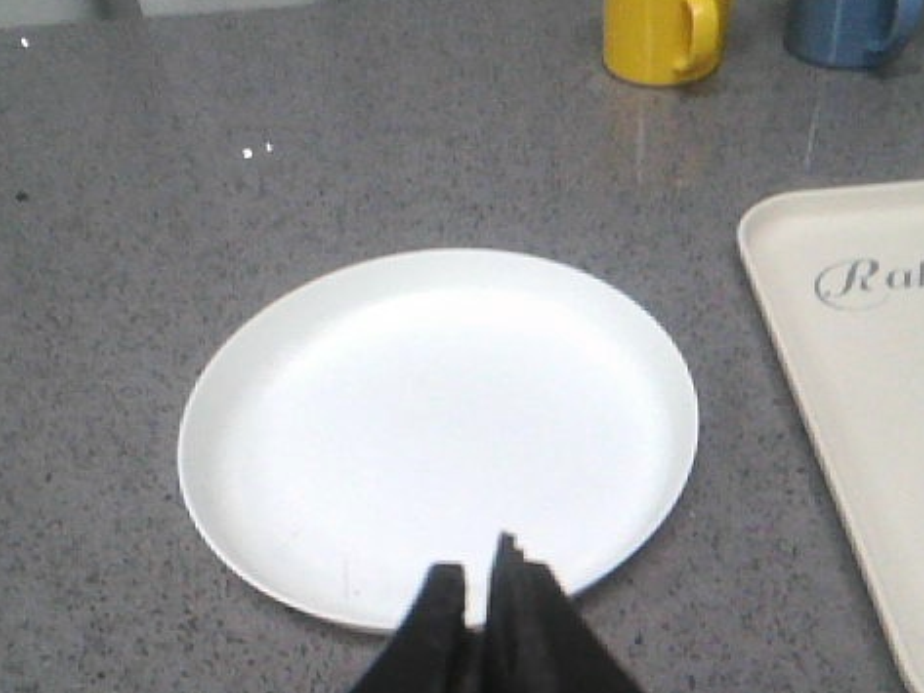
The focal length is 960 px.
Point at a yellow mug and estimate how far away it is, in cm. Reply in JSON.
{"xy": [663, 32], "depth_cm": 51.6}
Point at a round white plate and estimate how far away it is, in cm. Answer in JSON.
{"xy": [420, 407], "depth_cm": 37.4}
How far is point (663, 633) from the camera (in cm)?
29.8
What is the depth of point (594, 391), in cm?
37.3
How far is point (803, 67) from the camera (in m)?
0.54
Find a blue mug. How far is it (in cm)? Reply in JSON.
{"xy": [850, 28], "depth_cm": 51.8}
